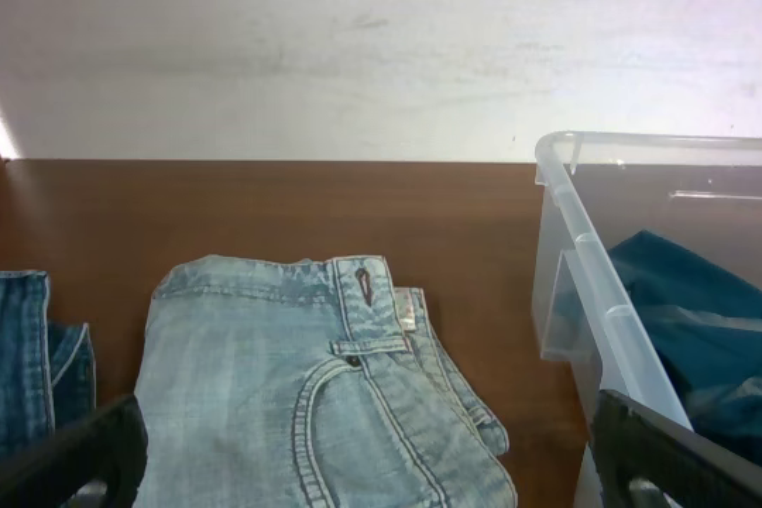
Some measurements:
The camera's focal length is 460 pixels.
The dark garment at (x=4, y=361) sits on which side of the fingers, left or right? left
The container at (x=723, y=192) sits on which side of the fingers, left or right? right
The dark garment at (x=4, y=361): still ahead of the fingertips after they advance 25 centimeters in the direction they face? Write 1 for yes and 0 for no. 0
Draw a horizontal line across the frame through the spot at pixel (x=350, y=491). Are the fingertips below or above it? above
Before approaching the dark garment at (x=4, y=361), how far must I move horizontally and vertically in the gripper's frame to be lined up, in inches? 8.3 left, 3.9 down
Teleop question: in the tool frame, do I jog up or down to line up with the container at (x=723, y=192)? down
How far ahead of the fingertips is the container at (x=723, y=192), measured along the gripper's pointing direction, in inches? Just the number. 9.2
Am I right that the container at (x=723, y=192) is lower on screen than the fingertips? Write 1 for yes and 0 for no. 0
